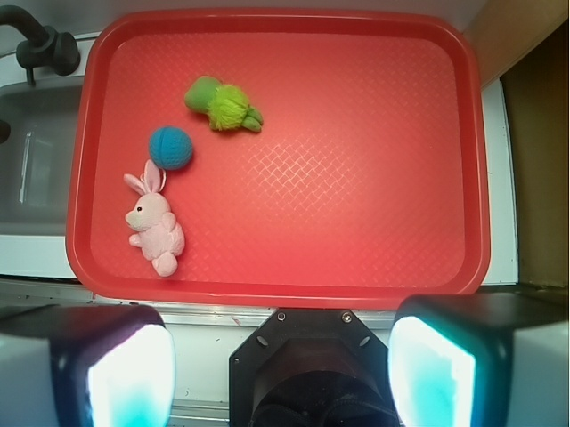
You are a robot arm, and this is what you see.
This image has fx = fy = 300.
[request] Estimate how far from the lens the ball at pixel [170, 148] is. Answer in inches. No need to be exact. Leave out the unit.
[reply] 12
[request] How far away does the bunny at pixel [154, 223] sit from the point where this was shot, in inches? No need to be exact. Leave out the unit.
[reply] 11
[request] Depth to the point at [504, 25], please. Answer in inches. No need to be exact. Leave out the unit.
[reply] 10
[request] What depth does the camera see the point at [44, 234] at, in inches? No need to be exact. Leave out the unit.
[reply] 13
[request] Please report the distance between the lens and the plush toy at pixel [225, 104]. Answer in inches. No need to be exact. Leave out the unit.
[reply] 12
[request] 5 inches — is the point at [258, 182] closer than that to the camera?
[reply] Nope.
